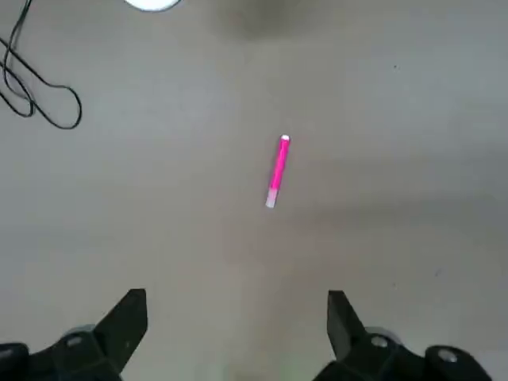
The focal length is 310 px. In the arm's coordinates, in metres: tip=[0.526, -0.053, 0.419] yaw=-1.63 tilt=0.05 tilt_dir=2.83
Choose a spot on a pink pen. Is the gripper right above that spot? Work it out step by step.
Pink pen: at (284, 142)
Going straight down, the gripper lands at: (257, 183)
Gap right in the picture ≈ 0.049 m
Gap up in the picture ≈ 0.074 m
Picture right, in the arm's axes = (cos(yaw), sin(yaw)) = (cos(-1.63), sin(-1.63)) = (-0.059, -0.998)
Picture up, in the arm's axes = (-sin(yaw), cos(yaw)) = (0.998, -0.059)
Move = gap right × picture right + gap up × picture up = 0.049 × (-0.059, -0.998) + 0.074 × (0.998, -0.059) = (0.071, -0.053) m
Target = tip + move = (0.526, -0.053) + (0.071, -0.053) = (0.597, -0.106) m
Distance to move = √(0.071² + (-0.053)²) = 0.089 m
Lined up (within 0.02 m)? 0.089 ≥ 0.02, so no
